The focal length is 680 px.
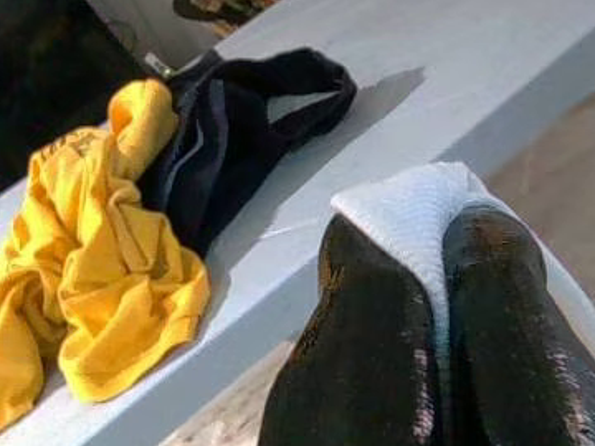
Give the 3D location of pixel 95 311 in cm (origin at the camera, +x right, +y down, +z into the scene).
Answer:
(-15.1, 6.6, 52.7)

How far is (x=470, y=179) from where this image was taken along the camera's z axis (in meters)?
0.099

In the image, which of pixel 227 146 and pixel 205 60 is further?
pixel 205 60

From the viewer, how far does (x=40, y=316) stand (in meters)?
0.565

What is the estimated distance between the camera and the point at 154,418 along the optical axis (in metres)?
0.486

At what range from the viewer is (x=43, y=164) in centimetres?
65.6

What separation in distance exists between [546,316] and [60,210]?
553 millimetres

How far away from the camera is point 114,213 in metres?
0.532

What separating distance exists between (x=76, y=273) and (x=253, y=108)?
19.5 cm

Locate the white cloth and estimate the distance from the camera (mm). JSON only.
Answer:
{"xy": [402, 208], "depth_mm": 83}

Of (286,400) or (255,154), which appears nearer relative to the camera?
(286,400)

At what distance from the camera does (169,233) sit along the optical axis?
547 mm

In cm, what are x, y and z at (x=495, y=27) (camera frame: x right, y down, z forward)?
(18.2, -18.1, 59.9)

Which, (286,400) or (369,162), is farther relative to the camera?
(369,162)

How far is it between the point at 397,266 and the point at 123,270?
48.1 centimetres

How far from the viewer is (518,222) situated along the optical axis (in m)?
0.092

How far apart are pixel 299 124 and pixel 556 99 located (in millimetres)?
225

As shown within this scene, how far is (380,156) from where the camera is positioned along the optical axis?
1.753 ft
